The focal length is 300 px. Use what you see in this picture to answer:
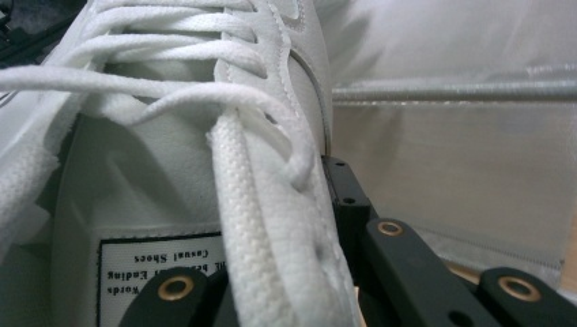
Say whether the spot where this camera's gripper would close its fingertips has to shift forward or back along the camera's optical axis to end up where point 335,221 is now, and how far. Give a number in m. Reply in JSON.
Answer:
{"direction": "back", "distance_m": 0.030}

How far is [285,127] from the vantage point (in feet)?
0.253

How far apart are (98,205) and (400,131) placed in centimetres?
42.1

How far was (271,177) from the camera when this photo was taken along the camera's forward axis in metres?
0.068

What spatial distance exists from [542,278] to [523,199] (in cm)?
8.3

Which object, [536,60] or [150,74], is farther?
[536,60]

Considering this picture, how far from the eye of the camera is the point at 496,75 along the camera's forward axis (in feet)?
1.346

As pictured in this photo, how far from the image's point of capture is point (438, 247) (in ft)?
0.968

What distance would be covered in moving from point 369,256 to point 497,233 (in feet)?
0.913

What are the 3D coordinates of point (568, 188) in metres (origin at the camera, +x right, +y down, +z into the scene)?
(0.270, 0.024, 0.282)

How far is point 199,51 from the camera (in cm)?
9.0

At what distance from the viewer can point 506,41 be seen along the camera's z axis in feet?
1.344

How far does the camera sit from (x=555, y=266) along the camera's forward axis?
0.795 ft

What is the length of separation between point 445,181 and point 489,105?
14.4cm

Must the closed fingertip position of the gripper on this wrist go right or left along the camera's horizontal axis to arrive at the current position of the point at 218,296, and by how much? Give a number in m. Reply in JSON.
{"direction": "left", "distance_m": 0.024}

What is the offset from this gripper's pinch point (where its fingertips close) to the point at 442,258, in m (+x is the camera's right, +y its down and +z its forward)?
(0.142, 0.083, 0.173)

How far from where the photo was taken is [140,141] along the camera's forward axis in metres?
0.099

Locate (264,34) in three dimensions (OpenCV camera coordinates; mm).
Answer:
(-8, -44, 99)

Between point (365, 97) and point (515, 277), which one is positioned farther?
point (365, 97)

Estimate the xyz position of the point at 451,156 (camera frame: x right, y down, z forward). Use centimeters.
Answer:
(20.6, -1.0, 37.0)

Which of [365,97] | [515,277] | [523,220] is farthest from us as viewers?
[365,97]

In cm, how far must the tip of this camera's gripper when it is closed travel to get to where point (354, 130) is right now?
40.5

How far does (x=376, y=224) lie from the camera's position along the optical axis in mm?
78

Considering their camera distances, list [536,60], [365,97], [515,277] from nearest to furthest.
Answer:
[515,277] → [536,60] → [365,97]

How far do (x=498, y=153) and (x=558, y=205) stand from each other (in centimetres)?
8.5

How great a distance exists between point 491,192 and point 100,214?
13.90 inches

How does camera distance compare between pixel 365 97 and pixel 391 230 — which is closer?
pixel 391 230
